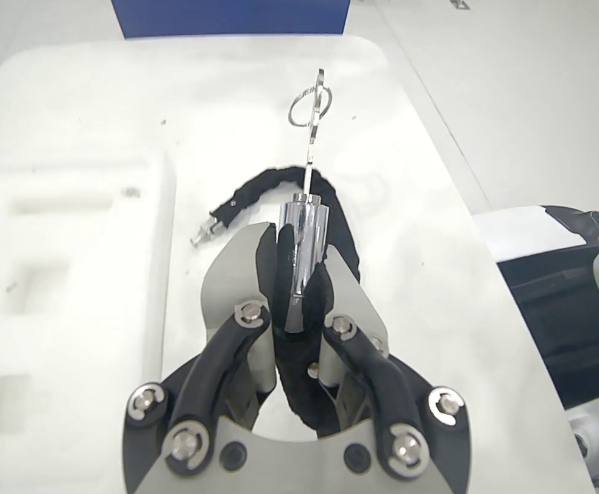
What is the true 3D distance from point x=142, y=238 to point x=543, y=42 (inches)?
Approx. 109 inches

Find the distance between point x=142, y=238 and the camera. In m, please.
Approx. 0.26 meters

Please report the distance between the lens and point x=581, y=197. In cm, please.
Approx. 127 centimeters

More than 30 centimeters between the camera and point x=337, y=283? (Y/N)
N

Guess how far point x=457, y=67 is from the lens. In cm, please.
Approx. 159 centimeters

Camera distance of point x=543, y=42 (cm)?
Approx. 186 centimeters

